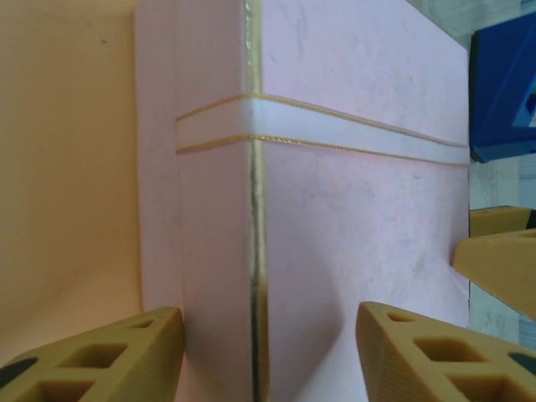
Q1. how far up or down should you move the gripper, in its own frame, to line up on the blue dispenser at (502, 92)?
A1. 22 mm up

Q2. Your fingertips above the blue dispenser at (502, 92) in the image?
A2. no

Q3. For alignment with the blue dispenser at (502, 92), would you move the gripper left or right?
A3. right

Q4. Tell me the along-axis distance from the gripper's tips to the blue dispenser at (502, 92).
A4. 300 mm

